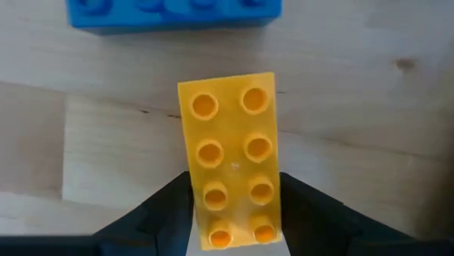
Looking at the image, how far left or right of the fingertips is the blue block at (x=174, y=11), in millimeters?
left by 22 millimeters
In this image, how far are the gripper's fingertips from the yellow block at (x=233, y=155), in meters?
~0.029 meters
